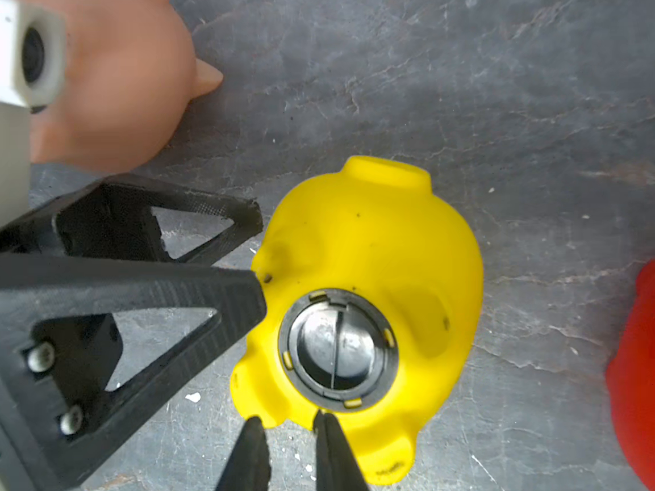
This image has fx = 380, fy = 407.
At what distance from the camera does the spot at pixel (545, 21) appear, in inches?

8.7 in.

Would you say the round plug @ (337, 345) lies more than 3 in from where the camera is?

Yes.

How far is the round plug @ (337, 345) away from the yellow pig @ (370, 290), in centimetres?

2.6 cm.

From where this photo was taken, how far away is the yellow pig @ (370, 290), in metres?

0.142 m.

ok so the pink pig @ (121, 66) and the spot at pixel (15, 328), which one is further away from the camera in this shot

The pink pig @ (121, 66).

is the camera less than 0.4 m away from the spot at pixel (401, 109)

Yes.

